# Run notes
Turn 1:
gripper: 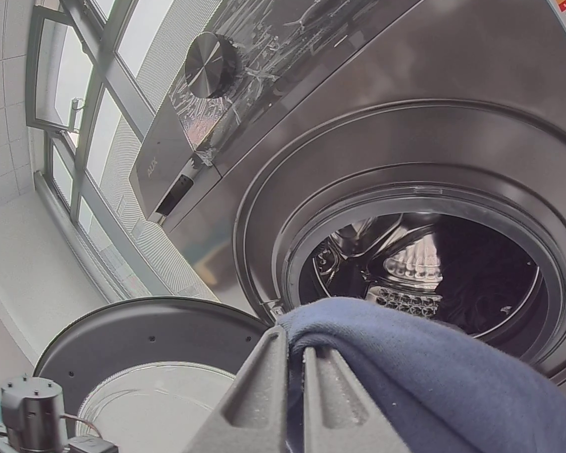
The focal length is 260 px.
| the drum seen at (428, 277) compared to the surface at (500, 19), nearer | surface at (500, 19) |
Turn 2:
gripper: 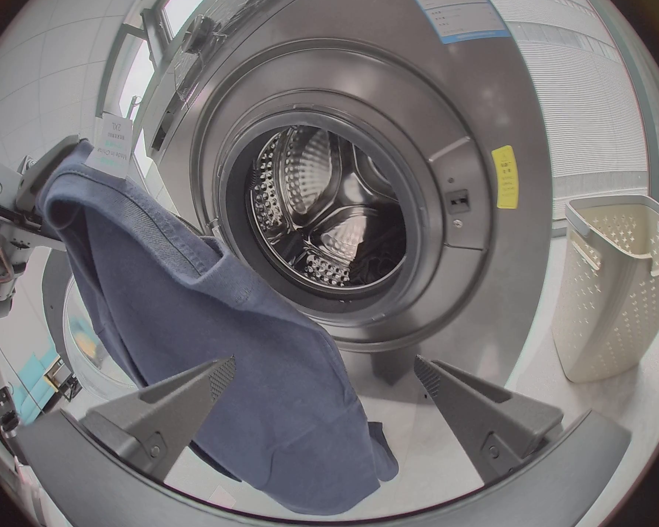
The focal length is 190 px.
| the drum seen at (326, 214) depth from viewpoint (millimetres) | 548 |
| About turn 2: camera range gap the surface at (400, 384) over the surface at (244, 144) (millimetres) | 144 |
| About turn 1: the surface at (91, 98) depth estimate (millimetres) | 1558 |
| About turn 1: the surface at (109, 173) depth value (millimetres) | 1992 |
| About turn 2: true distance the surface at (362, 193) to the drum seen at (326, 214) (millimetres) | 126 |
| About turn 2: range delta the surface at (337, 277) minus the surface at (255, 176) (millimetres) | 255 |
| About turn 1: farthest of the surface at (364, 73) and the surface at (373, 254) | surface at (373, 254) |
